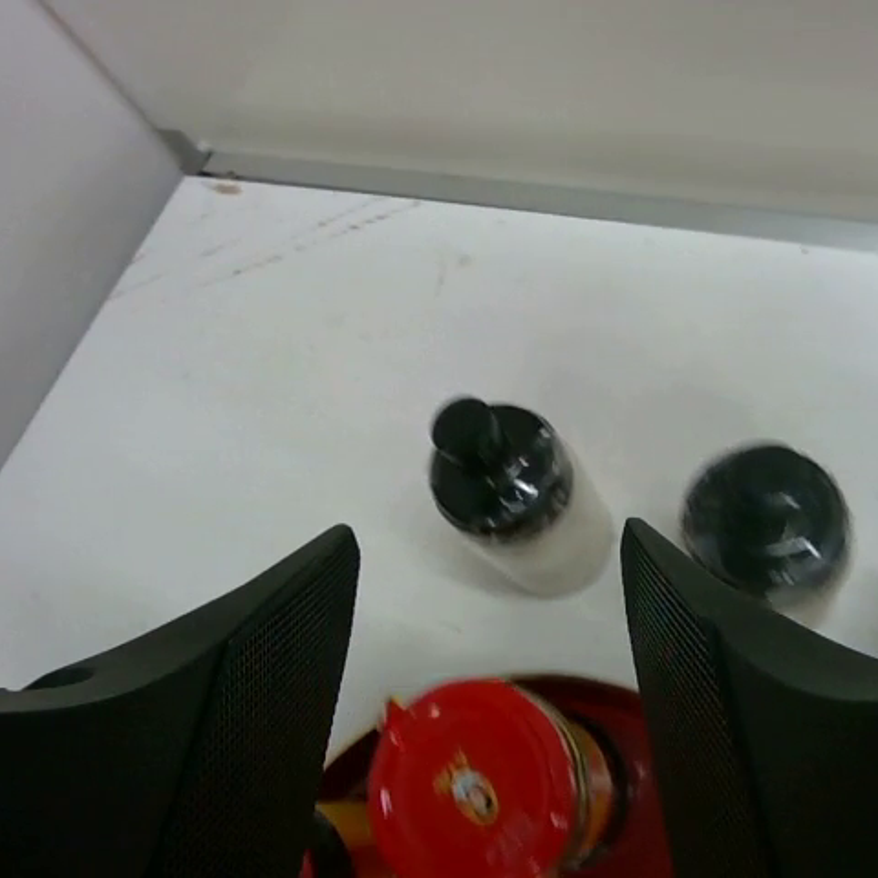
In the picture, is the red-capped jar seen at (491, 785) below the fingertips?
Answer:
Yes.
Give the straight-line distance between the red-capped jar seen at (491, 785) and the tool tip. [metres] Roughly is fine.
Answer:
Roughly 0.11 meters.
